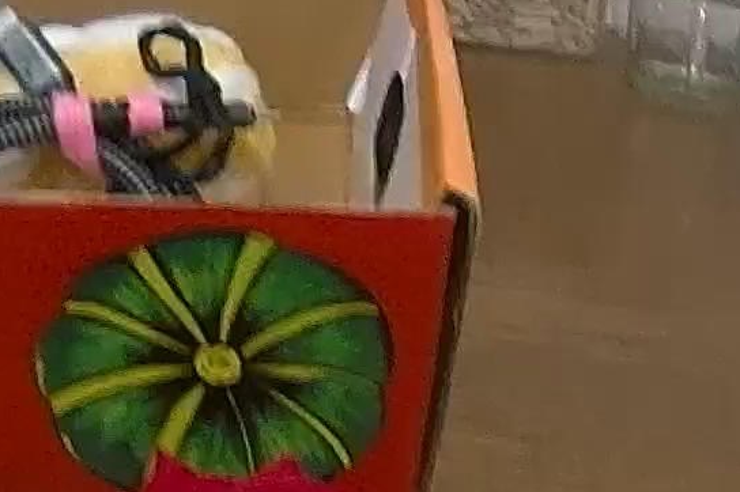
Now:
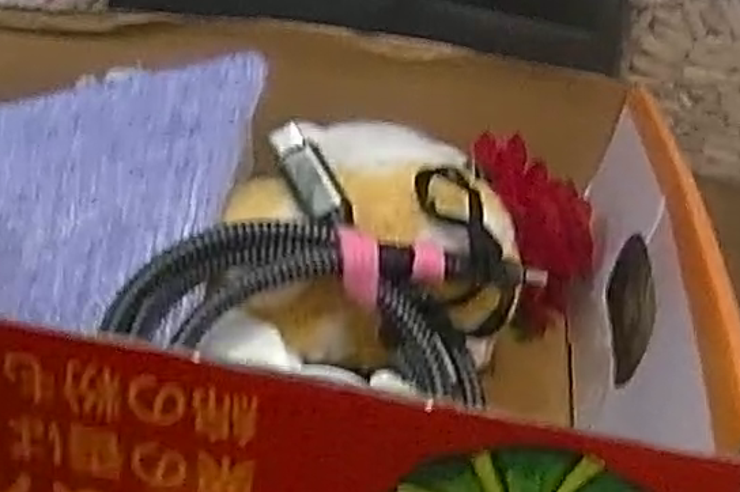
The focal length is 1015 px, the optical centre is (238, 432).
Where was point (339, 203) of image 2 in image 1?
[58, 74]
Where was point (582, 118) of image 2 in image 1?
out of view
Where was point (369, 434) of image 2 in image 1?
[21, 249]
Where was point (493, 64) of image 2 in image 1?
out of view
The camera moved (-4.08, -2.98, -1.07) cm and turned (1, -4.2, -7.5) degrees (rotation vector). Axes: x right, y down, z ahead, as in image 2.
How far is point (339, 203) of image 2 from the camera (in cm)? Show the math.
Match in image 1: (58, 74)
Lens distortion: too large to triangulate
Depth ≈ 25.1 cm
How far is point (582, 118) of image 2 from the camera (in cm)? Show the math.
Match in image 1: out of view, so can't triangulate
Depth ≈ 34.2 cm
